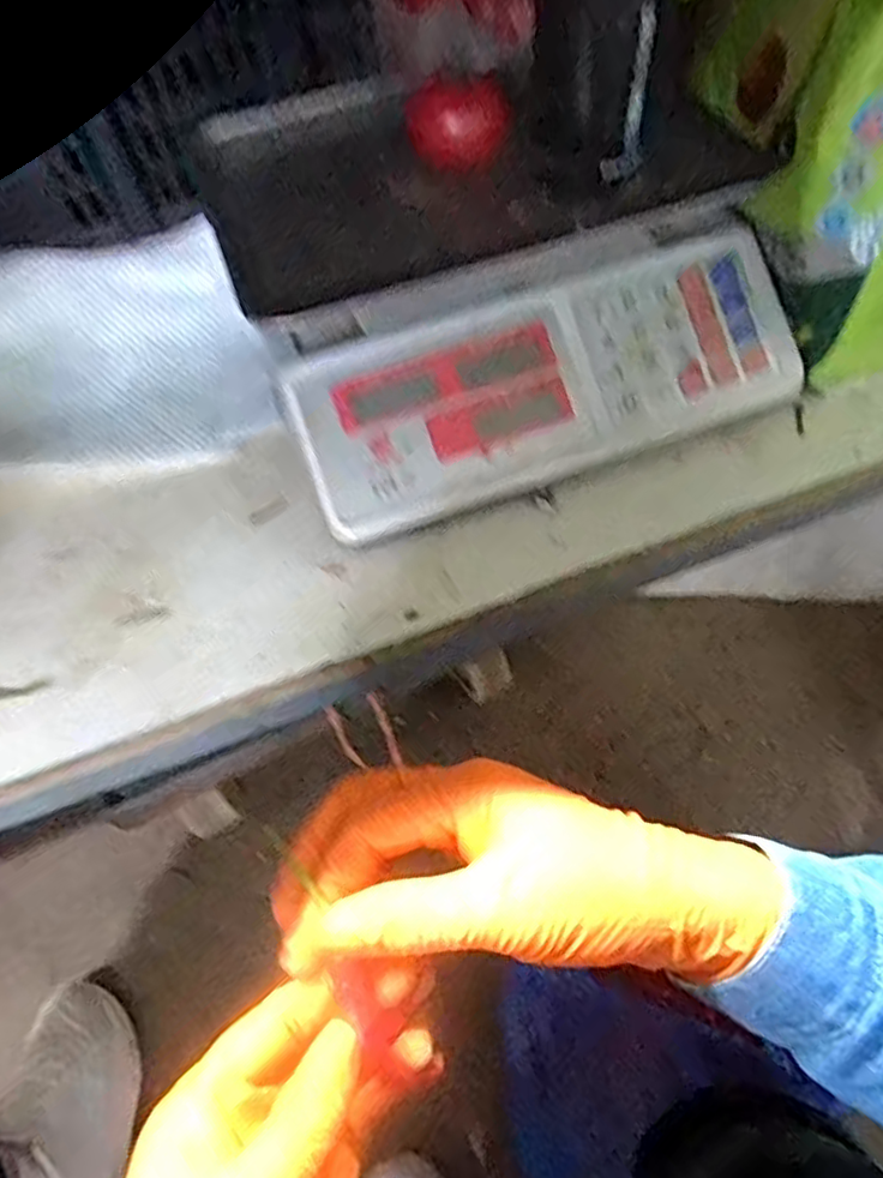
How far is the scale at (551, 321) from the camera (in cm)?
47.7
